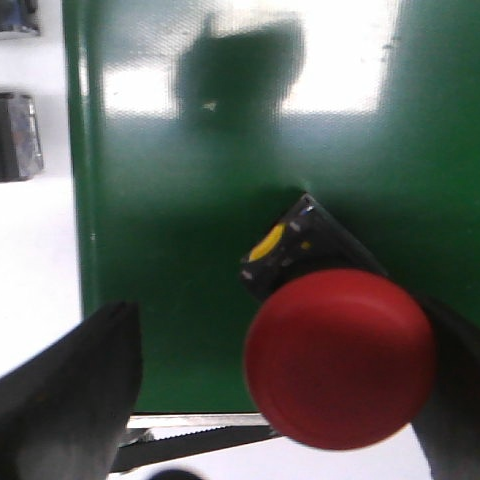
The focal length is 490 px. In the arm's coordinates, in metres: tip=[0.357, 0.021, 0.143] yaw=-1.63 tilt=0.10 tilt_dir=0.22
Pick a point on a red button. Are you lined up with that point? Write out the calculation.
Red button: at (340, 355)
Where the gripper would land: (265, 359)
Offset right in the image ~ 0.014 m
Offset up in the image ~ 0.011 m
Image right, in the arm's axes = (cos(yaw), sin(yaw)) = (cos(-1.63), sin(-1.63)) = (-0.059, -0.998)
Image up, in the arm's axes = (-sin(yaw), cos(yaw)) = (0.998, -0.059)
Move = offset right * image right + offset up * image up = 0.014 * (-0.059, -0.998) + 0.011 * (0.998, -0.059) = (0.010, -0.015) m
New position = tip + move = (0.357, 0.021) + (0.010, -0.015) = (0.367, 0.006) m
Distance to move = sqrt(0.010**2 + (-0.015)**2) = 0.018 m
Lined up (within 0.02 m)? 0.018 < 0.02, so yes
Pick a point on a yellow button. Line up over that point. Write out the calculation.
Yellow button: at (269, 242)
Where the gripper would land: (265, 359)
Offset right in the image ~ 0.000 m
Offset up in the image ~ 0.019 m
Image right, in the arm's axes = (cos(yaw), sin(yaw)) = (cos(-1.63), sin(-1.63)) = (-0.059, -0.998)
Image up, in the arm's axes = (-sin(yaw), cos(yaw)) = (0.998, -0.059)
Move = offset right * image right + offset up * image up = 0.000 * (-0.059, -0.998) + 0.019 * (0.998, -0.059) = (0.019, -0.001) m
New position = tip + move = (0.357, 0.021) + (0.019, -0.001) = (0.376, 0.020) m
Distance to move = sqrt(0.019**2 + (-0.001)**2) = 0.019 m
Lined up before the move (within 0.02 m)? 0.019 < 0.02, so yes
